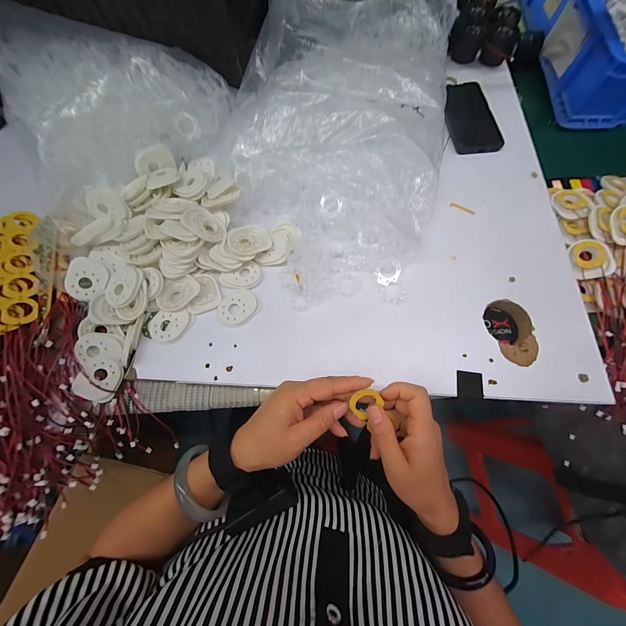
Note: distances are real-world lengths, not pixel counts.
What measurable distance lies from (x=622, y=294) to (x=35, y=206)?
1088 millimetres

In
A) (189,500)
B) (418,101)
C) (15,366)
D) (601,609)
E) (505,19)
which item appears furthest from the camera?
(601,609)

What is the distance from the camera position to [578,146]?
1.831 ft

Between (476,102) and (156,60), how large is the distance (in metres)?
0.536

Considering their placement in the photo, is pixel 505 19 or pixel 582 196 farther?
pixel 505 19

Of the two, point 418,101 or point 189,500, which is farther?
point 418,101

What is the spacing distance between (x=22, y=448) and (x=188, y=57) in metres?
0.583

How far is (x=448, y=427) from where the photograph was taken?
0.945m

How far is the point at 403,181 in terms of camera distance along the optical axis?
1.205 ft

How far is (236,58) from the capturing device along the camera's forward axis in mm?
424

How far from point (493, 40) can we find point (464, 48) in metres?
0.050

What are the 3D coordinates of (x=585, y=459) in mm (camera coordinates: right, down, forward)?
(477, 256, 464)

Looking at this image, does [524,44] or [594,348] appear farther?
[524,44]

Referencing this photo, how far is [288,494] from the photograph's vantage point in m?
0.267

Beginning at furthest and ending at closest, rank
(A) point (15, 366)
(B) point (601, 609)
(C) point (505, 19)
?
(B) point (601, 609) > (C) point (505, 19) > (A) point (15, 366)

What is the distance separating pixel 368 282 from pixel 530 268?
0.233 meters

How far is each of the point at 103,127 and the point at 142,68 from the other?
97 mm

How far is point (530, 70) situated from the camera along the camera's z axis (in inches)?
22.46

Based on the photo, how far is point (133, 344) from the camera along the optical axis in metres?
0.348

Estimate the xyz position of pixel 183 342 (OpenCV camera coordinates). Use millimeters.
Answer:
(-174, 39, 357)

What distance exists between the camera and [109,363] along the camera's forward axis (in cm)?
35.6

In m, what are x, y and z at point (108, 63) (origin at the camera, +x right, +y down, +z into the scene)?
(-0.284, -0.345, 0.368)

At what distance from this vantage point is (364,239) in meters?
0.378
